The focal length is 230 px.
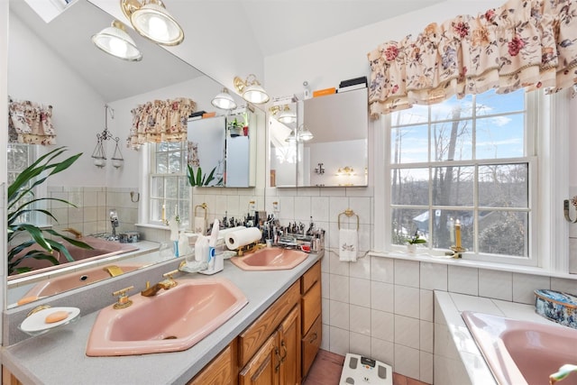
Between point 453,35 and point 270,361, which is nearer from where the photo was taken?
point 270,361

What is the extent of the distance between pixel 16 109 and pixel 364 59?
198 cm

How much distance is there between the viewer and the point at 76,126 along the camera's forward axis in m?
0.92

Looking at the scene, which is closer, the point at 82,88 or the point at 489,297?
the point at 82,88

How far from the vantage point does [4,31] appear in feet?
2.43

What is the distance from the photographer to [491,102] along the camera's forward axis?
155 centimetres

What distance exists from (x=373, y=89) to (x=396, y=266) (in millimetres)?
1310

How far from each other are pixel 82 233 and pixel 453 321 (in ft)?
6.07

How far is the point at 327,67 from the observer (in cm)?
192

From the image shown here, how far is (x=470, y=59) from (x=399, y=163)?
73 centimetres

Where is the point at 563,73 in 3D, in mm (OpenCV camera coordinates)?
(1497, -647, 1233)

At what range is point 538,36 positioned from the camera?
122cm

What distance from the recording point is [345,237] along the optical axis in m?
1.77

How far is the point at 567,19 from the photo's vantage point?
1.19 meters

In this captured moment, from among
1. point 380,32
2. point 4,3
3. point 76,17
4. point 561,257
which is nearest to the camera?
point 4,3

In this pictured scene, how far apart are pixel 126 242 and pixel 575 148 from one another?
97.4 inches

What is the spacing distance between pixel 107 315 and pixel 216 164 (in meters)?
1.11

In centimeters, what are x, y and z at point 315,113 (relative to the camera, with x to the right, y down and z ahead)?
(22, -65, 187)

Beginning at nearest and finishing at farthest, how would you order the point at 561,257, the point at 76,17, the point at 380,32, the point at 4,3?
the point at 4,3, the point at 76,17, the point at 561,257, the point at 380,32

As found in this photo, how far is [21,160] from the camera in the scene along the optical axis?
0.77 m

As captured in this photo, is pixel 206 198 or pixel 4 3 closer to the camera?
pixel 4 3

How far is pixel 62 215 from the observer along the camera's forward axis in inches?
35.1

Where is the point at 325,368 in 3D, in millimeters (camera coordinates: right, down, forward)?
(278, 1339, 1729)
